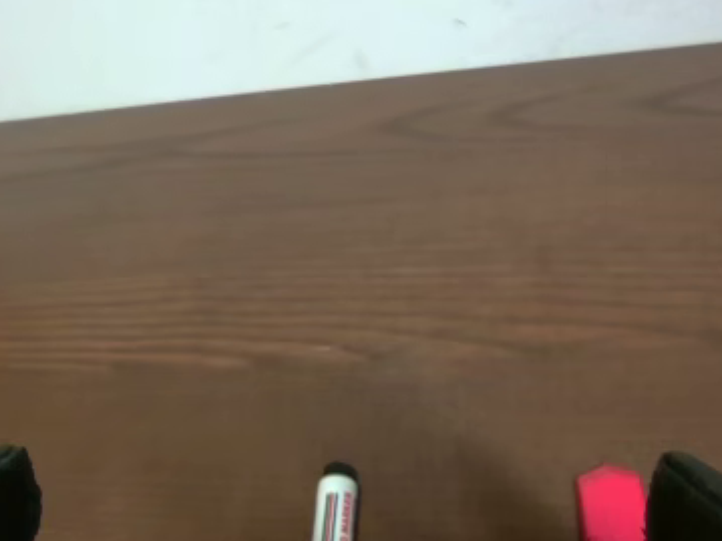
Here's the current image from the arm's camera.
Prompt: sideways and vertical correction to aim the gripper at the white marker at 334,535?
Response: Roughly 0.001 metres right and 0.128 metres down.

